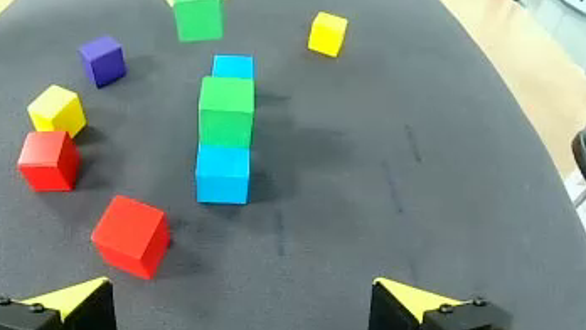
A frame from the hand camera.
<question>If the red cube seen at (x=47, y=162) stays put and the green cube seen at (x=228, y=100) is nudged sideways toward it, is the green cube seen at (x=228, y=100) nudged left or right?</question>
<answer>Left.</answer>
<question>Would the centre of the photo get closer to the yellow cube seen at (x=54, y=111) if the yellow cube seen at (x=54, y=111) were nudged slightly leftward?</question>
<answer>No.</answer>
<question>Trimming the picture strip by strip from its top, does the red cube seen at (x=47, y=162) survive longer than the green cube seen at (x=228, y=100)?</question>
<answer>Yes.</answer>
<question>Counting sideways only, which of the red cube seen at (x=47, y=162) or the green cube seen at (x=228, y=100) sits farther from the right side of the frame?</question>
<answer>The red cube.</answer>
